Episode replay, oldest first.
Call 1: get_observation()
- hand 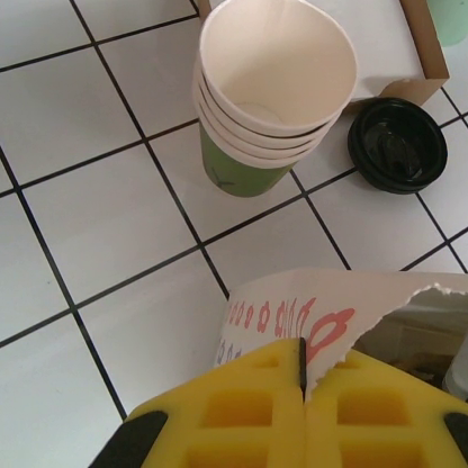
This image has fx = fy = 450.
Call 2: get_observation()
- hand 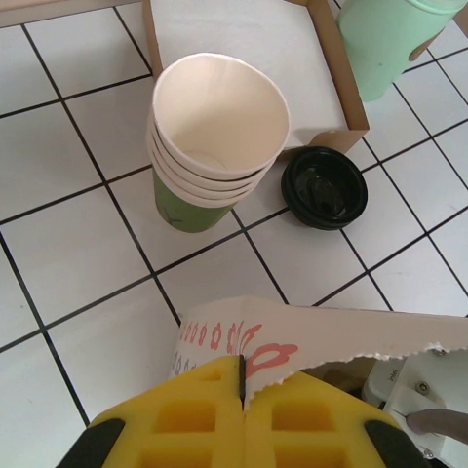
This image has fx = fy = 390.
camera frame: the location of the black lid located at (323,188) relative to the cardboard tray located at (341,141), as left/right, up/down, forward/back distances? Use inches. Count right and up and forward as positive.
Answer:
-0.8, -2.0, 0.0
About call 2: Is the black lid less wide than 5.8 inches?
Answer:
Yes
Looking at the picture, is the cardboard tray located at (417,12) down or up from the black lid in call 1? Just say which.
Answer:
up
